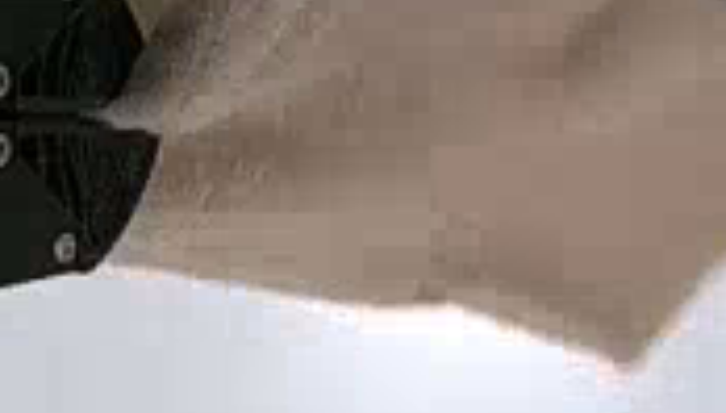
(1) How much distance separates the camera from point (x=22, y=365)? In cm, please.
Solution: 40.5 centimetres
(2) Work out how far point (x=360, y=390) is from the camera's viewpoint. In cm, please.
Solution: 46.5 centimetres
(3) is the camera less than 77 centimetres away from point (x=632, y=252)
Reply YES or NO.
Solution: YES
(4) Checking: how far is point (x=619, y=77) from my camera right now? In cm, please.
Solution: 34.2 centimetres
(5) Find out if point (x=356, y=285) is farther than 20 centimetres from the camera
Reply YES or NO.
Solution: YES
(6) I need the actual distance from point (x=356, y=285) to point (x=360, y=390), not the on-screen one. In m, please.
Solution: 0.086 metres
